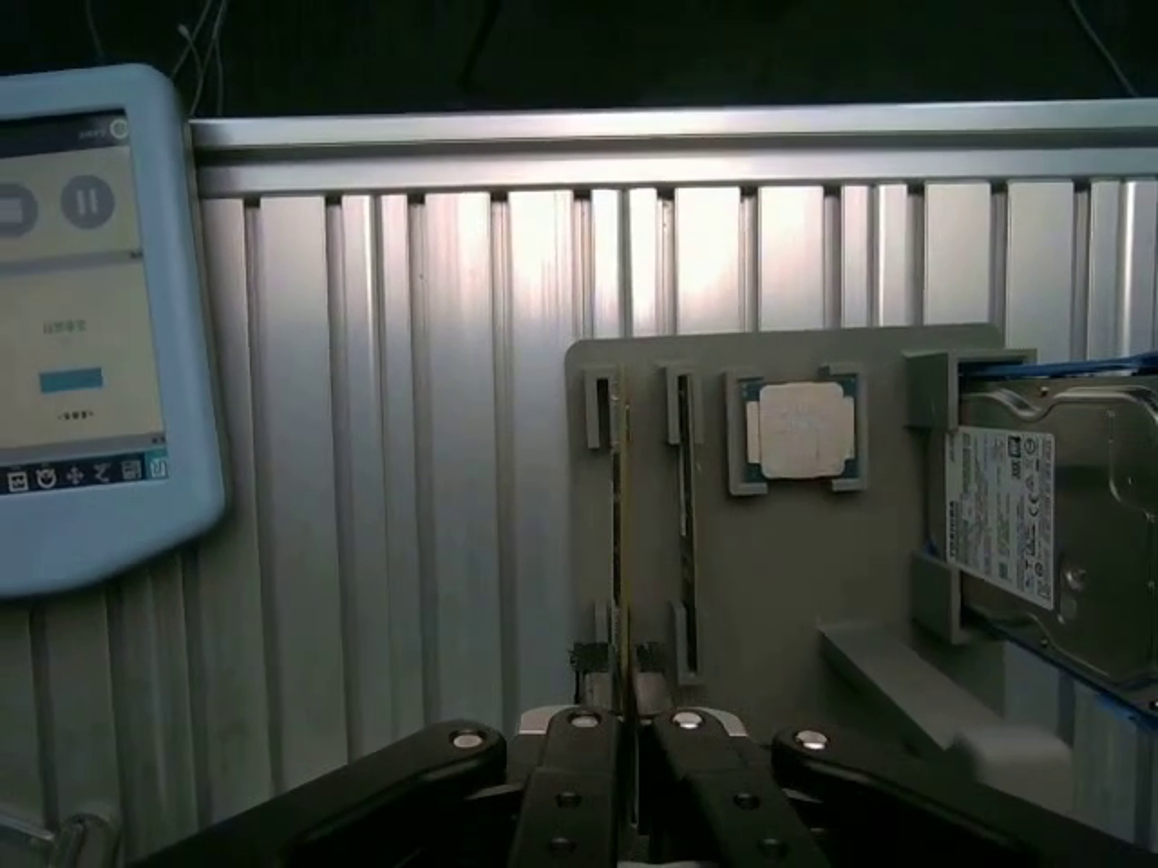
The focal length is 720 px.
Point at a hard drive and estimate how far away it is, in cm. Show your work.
Pixel: (1023, 518)
Edges: (1045, 366), (1045, 653)
Size in pixels = 653 − 366 = 287 px
True size ≈ 10.3 cm
Distance from the camera = focal length × true size / size in pixels = 720 × 10.3 / 287 = 25.8 cm
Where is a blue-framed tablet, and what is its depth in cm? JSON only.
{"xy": [82, 324], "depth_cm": 31.4}
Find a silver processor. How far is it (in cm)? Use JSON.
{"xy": [797, 431], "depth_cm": 32.2}
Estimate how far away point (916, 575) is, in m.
0.33
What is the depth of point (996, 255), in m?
0.34
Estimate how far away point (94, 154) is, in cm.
31.1
